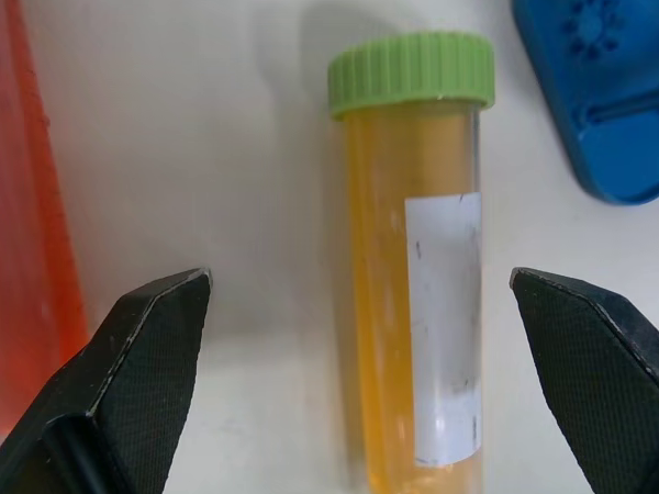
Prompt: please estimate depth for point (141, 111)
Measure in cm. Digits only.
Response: 9.6

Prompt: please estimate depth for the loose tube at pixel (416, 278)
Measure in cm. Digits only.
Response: 9.0

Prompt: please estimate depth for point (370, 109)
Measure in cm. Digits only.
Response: 8.6

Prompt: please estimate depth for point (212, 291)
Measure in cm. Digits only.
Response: 10.3

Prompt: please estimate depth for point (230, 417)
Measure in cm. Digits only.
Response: 10.7

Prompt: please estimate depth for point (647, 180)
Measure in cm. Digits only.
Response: 12.1

